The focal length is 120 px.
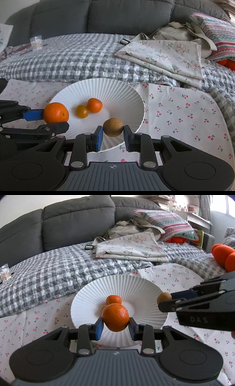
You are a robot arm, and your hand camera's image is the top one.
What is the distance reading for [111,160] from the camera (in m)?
0.197

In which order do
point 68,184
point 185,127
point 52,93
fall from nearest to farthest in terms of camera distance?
point 68,184, point 185,127, point 52,93

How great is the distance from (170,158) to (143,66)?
1.118ft

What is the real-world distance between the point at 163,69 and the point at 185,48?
175 millimetres

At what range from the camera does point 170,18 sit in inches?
25.49

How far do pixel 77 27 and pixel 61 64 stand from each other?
55.3 cm

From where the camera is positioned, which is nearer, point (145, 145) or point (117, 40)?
point (145, 145)

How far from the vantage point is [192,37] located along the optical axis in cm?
47.0

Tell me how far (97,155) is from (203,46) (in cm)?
52.6

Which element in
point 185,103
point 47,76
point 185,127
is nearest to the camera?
point 185,127

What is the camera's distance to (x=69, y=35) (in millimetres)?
741

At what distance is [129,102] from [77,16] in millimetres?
824

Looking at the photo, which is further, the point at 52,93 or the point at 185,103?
the point at 52,93

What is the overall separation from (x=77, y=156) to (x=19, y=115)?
144mm

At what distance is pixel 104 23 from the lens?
0.725 m

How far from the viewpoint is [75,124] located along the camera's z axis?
0.821 feet

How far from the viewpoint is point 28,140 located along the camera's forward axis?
0.099 m

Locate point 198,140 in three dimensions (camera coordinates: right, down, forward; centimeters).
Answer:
(17.0, 9.4, 20.6)

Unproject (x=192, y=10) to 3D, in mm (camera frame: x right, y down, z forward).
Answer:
(529, -593, 588)

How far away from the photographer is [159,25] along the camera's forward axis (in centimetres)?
65.4

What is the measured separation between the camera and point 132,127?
0.214 m

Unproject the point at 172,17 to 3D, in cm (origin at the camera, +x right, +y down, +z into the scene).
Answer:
(36.8, -51.6, 64.3)

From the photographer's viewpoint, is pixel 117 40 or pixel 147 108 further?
pixel 117 40
